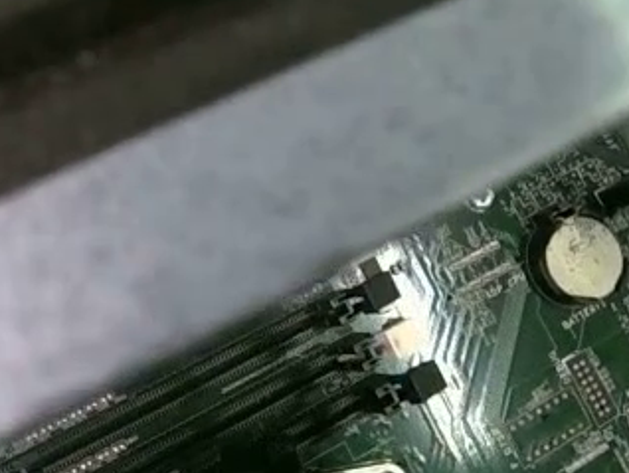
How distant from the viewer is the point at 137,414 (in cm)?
16.4

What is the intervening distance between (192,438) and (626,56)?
150 mm

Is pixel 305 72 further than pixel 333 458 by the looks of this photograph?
No

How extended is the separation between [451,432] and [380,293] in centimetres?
4.0

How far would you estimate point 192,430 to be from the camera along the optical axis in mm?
167

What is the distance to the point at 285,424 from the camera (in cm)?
17.3

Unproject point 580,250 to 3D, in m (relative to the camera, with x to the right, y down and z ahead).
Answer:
(0.062, 0.003, 0.193)

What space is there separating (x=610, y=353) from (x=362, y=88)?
18.7cm

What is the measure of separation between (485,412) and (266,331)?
5.5 centimetres

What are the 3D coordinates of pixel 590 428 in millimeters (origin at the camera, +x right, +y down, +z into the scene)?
(63, 44, 194)

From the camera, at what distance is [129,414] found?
0.164m

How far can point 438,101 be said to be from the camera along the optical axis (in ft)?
0.093

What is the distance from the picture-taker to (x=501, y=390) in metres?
0.189

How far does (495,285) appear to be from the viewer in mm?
193

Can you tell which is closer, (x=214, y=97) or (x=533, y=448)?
(x=214, y=97)

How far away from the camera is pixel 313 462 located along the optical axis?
6.87 inches

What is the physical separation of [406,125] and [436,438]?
0.165 metres

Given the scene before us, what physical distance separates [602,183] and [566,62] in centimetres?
18.5

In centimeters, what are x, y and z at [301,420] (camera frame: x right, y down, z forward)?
(-0.3, 3.9, 17.4)

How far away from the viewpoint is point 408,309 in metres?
0.186
